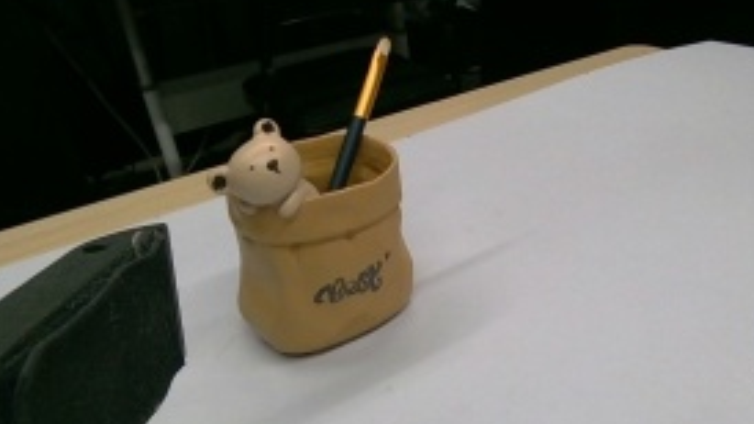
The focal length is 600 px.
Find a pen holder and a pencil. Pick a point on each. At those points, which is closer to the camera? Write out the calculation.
Pen holder: pixel (326, 262), depth ≈ 25.2 cm
Pencil: pixel (353, 130), depth ≈ 28.5 cm
Compare the depths: 25.2 < 28.5
Closer to the camera: pen holder
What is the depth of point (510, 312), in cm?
29.1
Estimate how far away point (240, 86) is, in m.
1.687
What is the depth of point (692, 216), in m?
0.353
